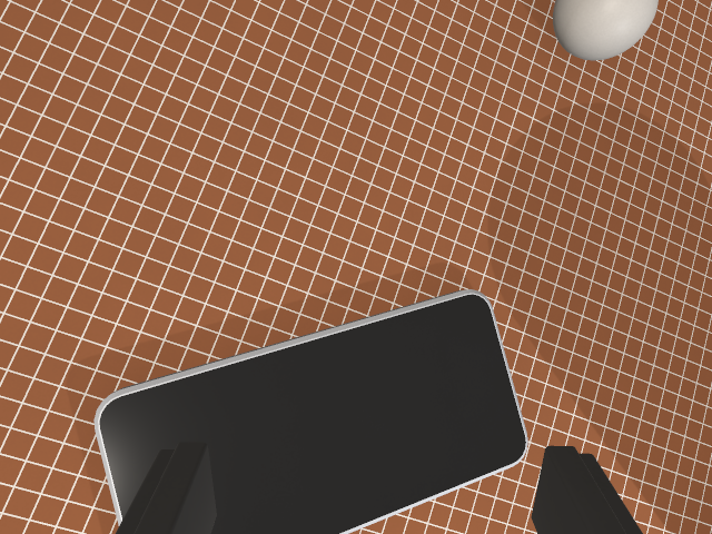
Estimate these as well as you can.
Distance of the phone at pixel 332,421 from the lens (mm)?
From the viewpoint of this photo, the phone at pixel 332,421 is 166 millimeters away.
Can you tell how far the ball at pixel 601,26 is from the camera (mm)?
As far as I can tell, the ball at pixel 601,26 is 184 millimeters from the camera.
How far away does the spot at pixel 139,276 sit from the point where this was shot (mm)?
The spot at pixel 139,276 appears at a camera distance of 164 millimeters.
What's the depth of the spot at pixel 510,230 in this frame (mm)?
The spot at pixel 510,230 has a depth from the camera of 199 millimeters.
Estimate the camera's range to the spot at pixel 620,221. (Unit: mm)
From where the picture was taken, the spot at pixel 620,221 is about 213 millimeters away.
